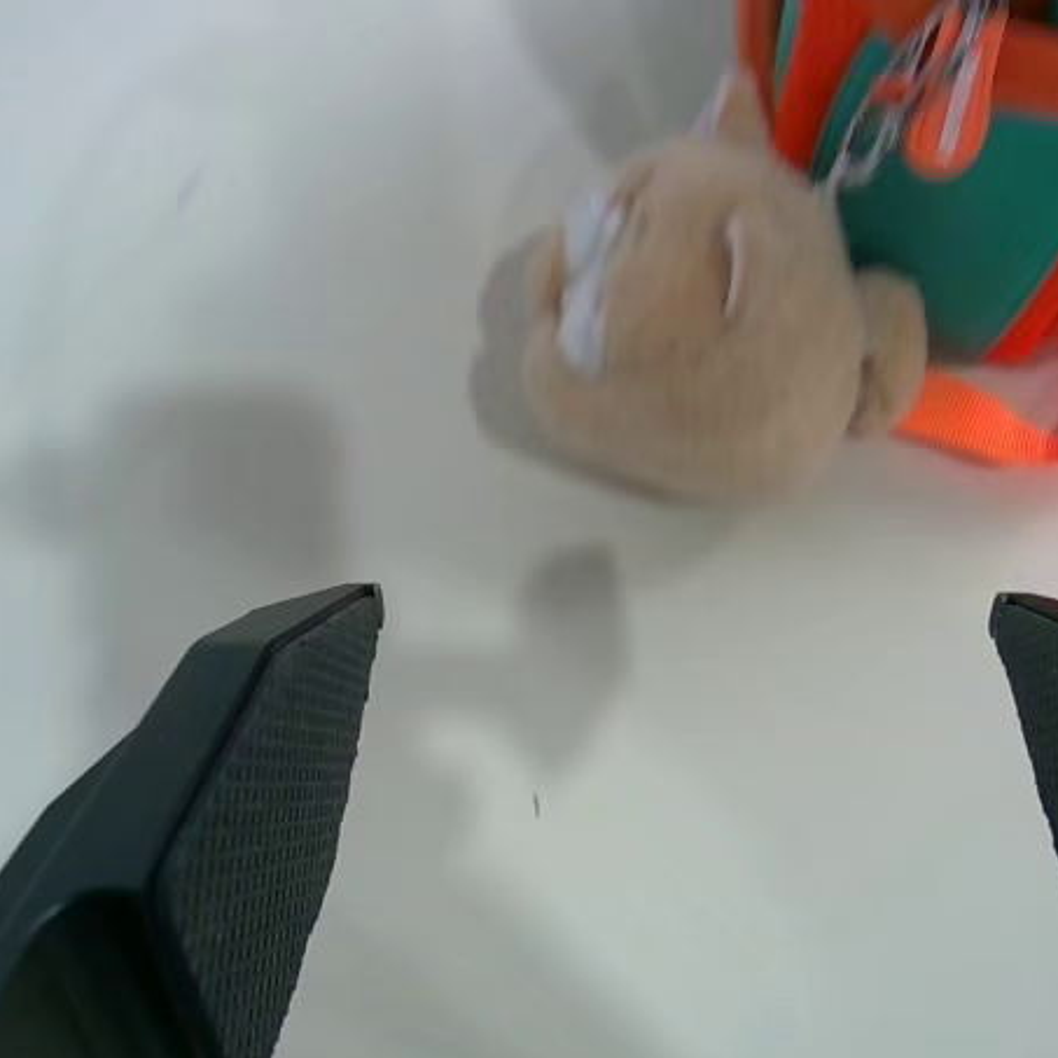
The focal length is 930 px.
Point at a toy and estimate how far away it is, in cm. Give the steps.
Location: (683, 328)
Edges: (601, 191), (818, 472)
Apparent span = sqrt((818 - 601)**2 + (472 - 191)**2) = 355 px
Physical span ~ 6.7 cm
Distance = focal length * physical span / apparent span = 930 * 6.7 / 355 = 17.6 cm
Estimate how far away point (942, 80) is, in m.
0.149
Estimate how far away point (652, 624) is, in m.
0.182
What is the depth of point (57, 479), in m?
0.192
